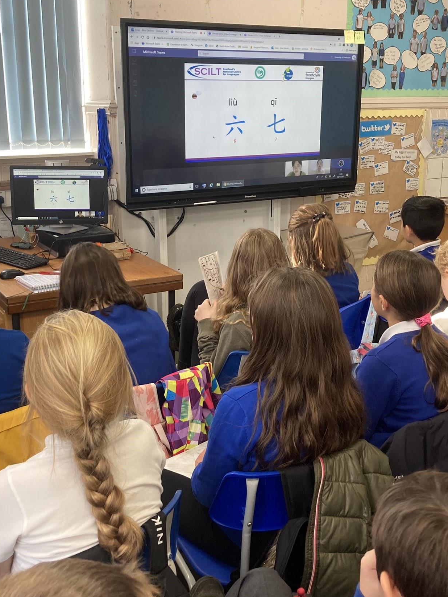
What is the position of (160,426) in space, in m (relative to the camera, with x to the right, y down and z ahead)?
(-0.18, 0.37, 1.72)

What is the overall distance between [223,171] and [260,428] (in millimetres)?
2435

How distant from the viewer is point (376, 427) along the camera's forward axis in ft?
5.68

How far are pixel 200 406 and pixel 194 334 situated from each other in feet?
2.75

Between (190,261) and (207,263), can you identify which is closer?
(207,263)

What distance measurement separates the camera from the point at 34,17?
9.83 ft

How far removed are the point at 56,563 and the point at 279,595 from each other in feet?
1.53

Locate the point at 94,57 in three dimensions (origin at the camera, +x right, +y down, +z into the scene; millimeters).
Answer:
(-700, -1306, 3148)

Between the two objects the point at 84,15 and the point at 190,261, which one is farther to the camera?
the point at 190,261

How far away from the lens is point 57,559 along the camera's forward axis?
40.0 inches

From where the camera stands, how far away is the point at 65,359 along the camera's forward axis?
1068 mm

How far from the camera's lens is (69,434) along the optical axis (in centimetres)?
104

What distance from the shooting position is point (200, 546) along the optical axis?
1526 mm

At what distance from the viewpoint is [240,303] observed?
212 cm

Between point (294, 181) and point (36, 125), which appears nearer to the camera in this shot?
point (36, 125)

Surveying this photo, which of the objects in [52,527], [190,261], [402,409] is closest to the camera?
[52,527]

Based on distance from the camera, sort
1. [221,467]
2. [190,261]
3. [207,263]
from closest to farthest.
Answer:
1. [221,467]
2. [207,263]
3. [190,261]

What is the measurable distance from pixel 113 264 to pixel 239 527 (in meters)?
0.96

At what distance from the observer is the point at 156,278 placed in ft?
8.99

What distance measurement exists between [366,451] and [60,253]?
204 centimetres

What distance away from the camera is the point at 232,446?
4.49 feet

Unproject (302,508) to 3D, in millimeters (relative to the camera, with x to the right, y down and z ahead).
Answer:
(156, 420, 1207)

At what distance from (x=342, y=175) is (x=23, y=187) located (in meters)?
2.09
